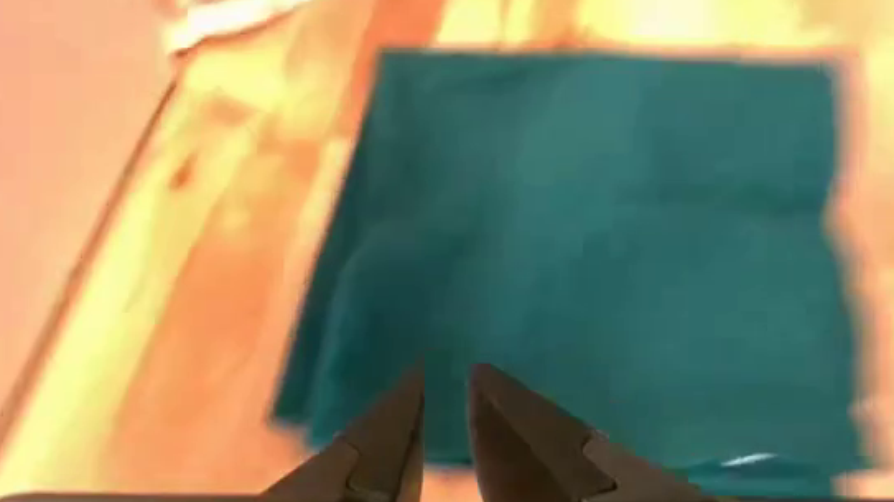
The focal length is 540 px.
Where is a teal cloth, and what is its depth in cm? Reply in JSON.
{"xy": [580, 242], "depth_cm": 26.0}
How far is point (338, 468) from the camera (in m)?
0.06
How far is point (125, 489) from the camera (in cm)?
20.2
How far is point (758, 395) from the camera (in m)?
0.23
